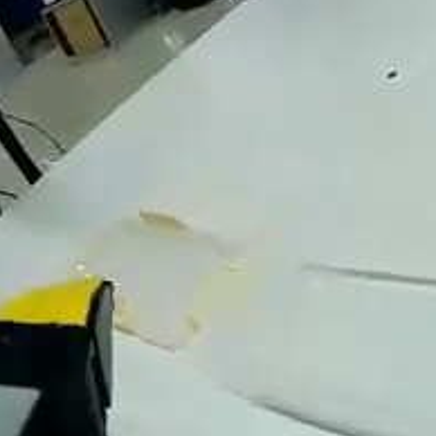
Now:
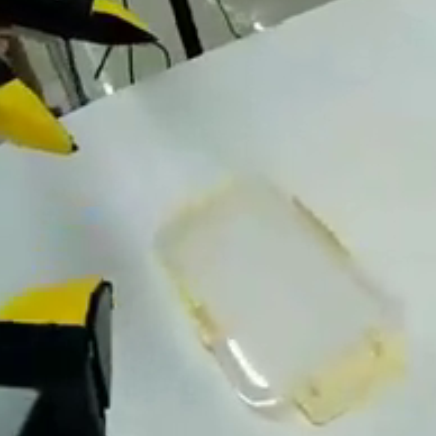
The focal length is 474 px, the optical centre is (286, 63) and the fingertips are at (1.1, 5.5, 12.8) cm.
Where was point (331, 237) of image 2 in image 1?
[179, 222]
